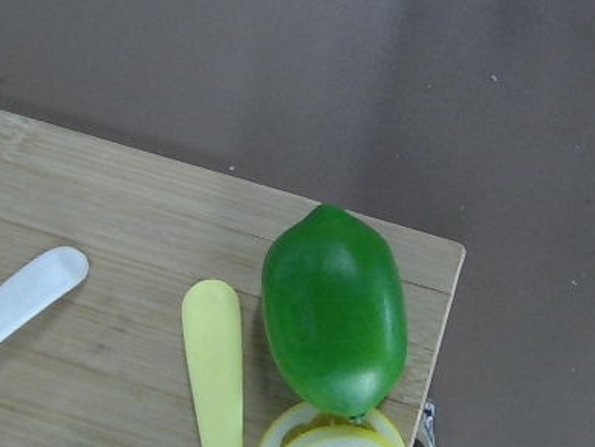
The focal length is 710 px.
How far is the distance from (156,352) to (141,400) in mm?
18

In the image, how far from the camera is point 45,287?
0.907ft

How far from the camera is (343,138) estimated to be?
29.8 cm

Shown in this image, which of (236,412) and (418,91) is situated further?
(418,91)

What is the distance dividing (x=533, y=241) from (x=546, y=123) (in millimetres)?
51

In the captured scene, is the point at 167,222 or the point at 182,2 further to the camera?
the point at 182,2

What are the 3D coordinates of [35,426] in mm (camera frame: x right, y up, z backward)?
(-99, -77, -284)

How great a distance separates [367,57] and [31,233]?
0.154 metres

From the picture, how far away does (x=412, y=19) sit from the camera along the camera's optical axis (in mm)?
299

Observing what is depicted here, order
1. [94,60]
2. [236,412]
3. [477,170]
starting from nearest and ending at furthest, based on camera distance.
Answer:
1. [236,412]
2. [477,170]
3. [94,60]

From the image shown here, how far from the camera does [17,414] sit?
0.285 m

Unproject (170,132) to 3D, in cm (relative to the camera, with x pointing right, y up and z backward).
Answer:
(-5.3, 3.9, -30.6)

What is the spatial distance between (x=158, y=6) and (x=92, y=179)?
0.082m

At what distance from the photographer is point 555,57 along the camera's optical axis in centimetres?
29.1

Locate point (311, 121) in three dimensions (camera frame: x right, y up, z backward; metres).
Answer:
(0.006, 0.043, -0.300)

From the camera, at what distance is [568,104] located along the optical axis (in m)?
0.289

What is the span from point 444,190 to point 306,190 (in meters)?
0.058

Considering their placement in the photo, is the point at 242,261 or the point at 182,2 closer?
the point at 242,261

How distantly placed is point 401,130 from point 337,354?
11.0 centimetres

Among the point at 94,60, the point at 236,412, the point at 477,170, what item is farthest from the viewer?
the point at 94,60

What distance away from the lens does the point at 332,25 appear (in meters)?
0.302

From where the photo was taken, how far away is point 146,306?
28.3 cm

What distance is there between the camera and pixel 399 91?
29.7 cm
